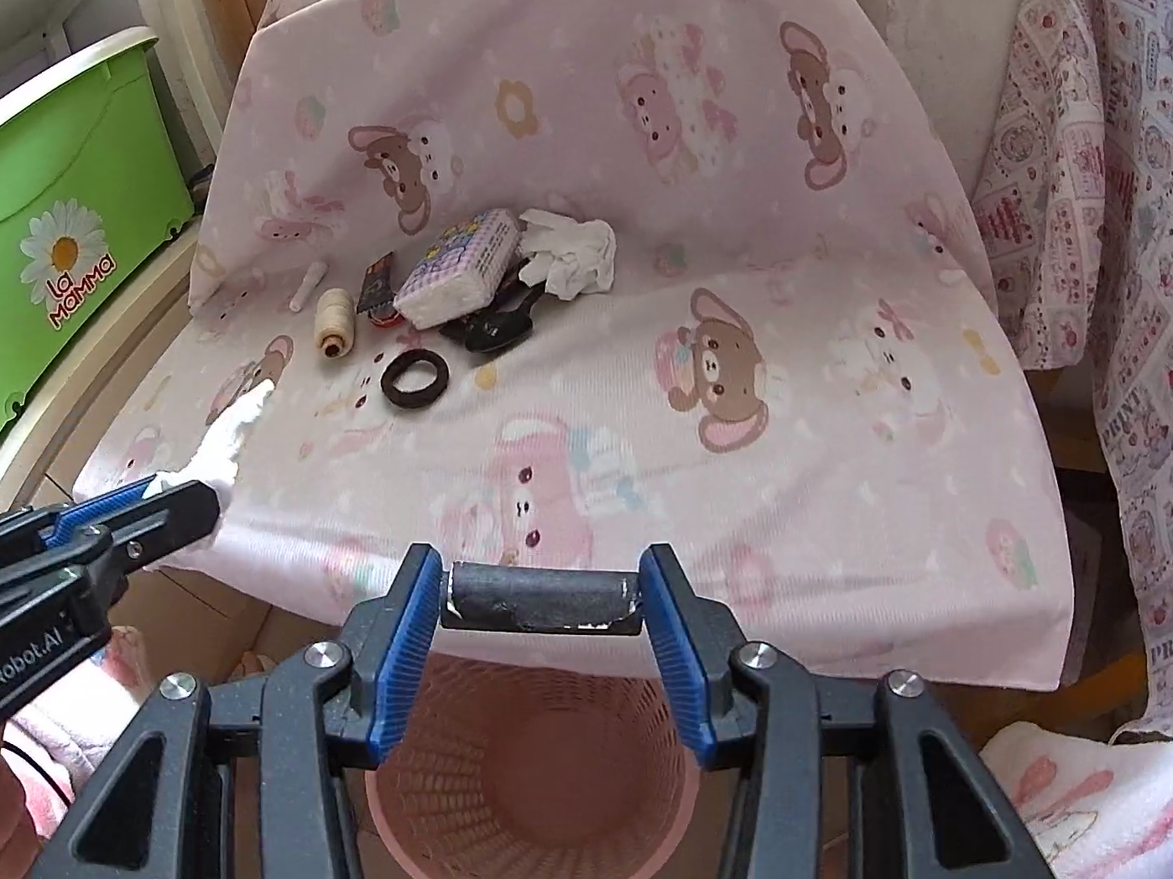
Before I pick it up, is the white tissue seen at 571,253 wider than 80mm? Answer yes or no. No.
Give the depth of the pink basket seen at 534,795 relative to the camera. Roughly 438mm.
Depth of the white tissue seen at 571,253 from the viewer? Roughly 268mm.
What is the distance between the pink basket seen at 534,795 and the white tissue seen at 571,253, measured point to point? Roughly 510mm.
